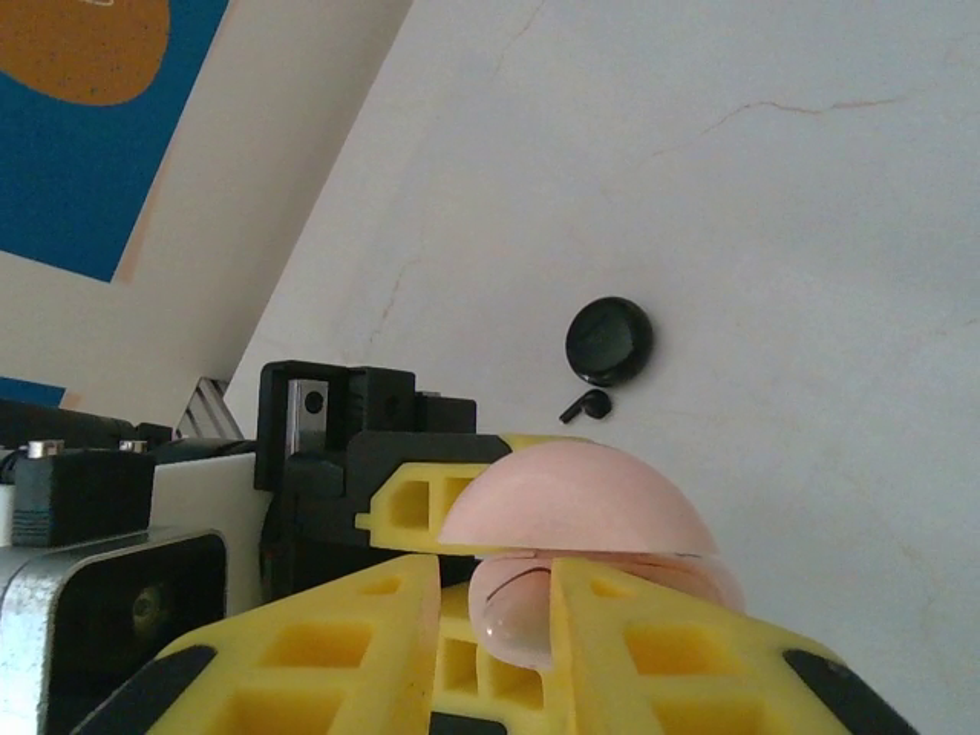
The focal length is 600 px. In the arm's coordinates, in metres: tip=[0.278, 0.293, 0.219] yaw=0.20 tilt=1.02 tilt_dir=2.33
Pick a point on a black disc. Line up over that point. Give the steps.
Black disc: at (607, 337)
Spot straight below the gripper: (826, 581)
Error right in the picture: about -0.082 m
Error up in the picture: about 0.121 m
Picture right, in the arm's axes = (cos(yaw), sin(yaw)) = (cos(0.20), sin(0.20)) = (0.980, 0.199)
Picture up, in the arm's axes = (-sin(yaw), cos(yaw)) = (-0.199, 0.980)
Move = error right * picture right + error up * picture up = -0.082 * (0.980, 0.199) + 0.121 * (-0.199, 0.980) = (-0.104, 0.102) m
New position = tip + move = (0.278, 0.293) + (-0.104, 0.102) = (0.174, 0.395) m
Length of the move = sqrt((-0.104)^2 + 0.102^2) = 0.146 m
Already lined up (within 0.02 m)? 0.146 >= 0.02, so no
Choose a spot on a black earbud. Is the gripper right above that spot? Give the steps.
Black earbud: at (587, 406)
Spot straight below the gripper: (826, 581)
Error right in the picture: about -0.102 m
Error up in the picture: about 0.089 m
Picture right, in the arm's axes = (cos(yaw), sin(yaw)) = (cos(0.20), sin(0.20)) = (0.980, 0.199)
Picture up, in the arm's axes = (-sin(yaw), cos(yaw)) = (-0.199, 0.980)
Move = error right * picture right + error up * picture up = -0.102 * (0.980, 0.199) + 0.089 * (-0.199, 0.980) = (-0.118, 0.067) m
New position = tip + move = (0.278, 0.293) + (-0.118, 0.067) = (0.160, 0.360) m
Length of the move = sqrt((-0.118)^2 + 0.067^2) = 0.136 m
Lined up (within 0.02 m)? 0.136 >= 0.02, so no
